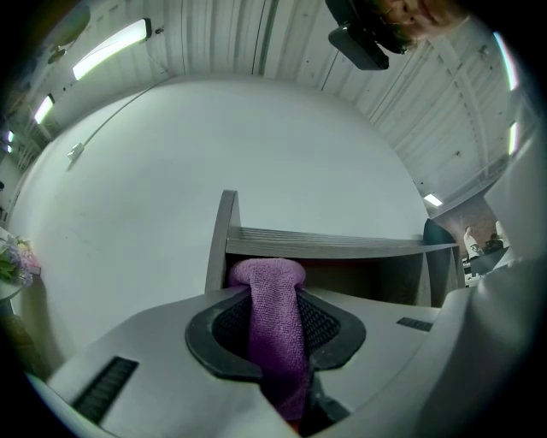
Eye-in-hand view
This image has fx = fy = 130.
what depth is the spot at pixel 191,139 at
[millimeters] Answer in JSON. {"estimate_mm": 313}
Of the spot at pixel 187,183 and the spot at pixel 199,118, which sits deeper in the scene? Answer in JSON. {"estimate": "spot at pixel 199,118"}
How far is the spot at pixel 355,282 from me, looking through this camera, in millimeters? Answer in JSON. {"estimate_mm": 240}
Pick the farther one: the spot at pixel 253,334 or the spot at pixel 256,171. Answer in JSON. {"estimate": "spot at pixel 256,171"}
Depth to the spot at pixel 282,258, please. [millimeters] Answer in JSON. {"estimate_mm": 100}
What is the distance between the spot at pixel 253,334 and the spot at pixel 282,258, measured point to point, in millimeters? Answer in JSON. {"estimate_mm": 71}
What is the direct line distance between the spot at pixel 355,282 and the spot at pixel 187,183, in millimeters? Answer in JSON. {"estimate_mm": 438}
